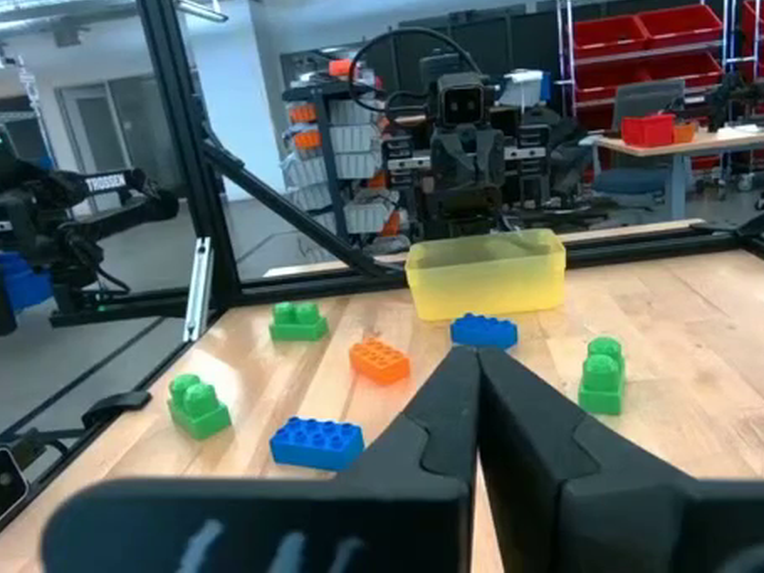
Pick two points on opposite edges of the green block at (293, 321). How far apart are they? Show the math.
Actual size ≈ 6.5 cm
Endpoints: (272, 321), (326, 321)
Apparent size = 326 − 272 = 54 px
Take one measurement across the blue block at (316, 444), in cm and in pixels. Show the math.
Actual size ≈ 3.3 cm
Endpoints: (314, 468), (319, 423)
Apparent size = √((319 − 314)² + (468 − 423)²) = 45 px
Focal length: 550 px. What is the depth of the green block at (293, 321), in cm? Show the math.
Depth = focal length × actual size / apparent size = 550 × 6.5 / 54 = 66.2 cm
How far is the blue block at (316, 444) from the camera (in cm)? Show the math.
Depth = focal length × actual size / apparent size = 550 × 3.3 / 45 = 40.3 cm
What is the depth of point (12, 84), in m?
3.87
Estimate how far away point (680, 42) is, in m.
3.63
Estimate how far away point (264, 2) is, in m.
4.62
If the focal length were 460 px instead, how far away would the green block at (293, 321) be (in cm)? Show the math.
Depth = focal length × actual size / apparent size = 460 × 6.5 / 54 = 55.4 cm
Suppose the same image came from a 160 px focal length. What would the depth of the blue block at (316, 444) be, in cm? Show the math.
Depth = focal length × actual size / apparent size = 160 × 3.3 / 45 = 11.7 cm
